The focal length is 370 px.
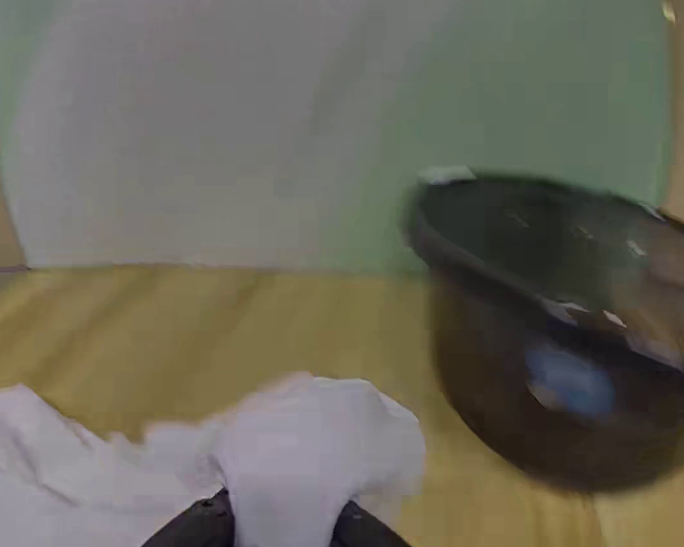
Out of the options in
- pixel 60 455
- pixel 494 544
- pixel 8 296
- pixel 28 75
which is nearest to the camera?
pixel 494 544

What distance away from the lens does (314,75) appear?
400 mm

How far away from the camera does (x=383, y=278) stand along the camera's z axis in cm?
46.7

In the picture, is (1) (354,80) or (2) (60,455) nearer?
(2) (60,455)

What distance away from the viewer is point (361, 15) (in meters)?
0.363

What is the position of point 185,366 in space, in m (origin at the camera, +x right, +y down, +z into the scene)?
(-0.147, 0.086, 0.314)

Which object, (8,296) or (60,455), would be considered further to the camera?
(8,296)

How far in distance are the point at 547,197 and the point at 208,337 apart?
0.418 metres

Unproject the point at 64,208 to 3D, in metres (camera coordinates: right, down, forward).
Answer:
(-0.461, -0.130, 0.495)

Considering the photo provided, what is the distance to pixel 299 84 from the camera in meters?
0.405

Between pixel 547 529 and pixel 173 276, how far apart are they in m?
0.519

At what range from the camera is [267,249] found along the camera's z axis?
0.500 m

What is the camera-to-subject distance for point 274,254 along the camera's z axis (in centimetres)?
50.3

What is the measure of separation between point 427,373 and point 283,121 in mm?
331

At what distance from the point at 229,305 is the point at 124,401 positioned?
17.5 centimetres

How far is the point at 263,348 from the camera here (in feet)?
1.113

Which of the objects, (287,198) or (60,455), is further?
(287,198)

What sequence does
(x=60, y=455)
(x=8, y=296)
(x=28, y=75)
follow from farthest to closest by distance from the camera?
(x=8, y=296)
(x=28, y=75)
(x=60, y=455)

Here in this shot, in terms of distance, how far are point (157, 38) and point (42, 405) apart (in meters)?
0.462

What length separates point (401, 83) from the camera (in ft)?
1.295

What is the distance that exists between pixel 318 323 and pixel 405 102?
275 mm

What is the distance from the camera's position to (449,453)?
22.9cm

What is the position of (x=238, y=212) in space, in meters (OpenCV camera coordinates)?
(-0.138, -0.085, 0.482)
